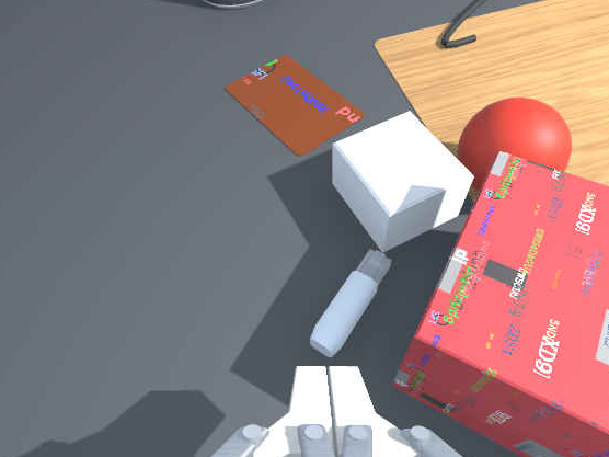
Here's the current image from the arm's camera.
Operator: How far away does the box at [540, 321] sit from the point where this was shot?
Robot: 13.5 centimeters.
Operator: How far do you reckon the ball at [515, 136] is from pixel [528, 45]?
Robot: 15.1 centimeters.
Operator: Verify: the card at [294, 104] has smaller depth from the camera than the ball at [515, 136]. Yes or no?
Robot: No.
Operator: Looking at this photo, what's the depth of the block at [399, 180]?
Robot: 20.3 centimeters.
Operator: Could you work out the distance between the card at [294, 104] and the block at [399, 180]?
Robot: 11.3 centimeters.
